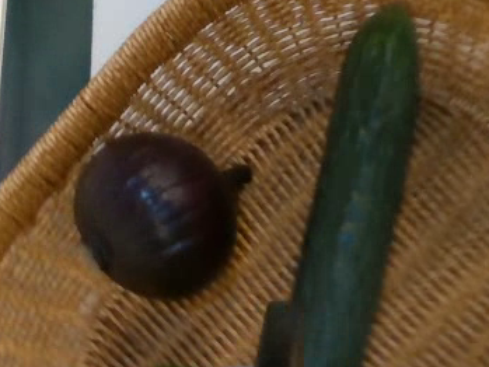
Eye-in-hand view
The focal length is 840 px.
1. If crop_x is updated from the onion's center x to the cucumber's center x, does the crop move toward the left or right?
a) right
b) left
a
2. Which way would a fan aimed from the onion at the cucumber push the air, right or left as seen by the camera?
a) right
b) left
a
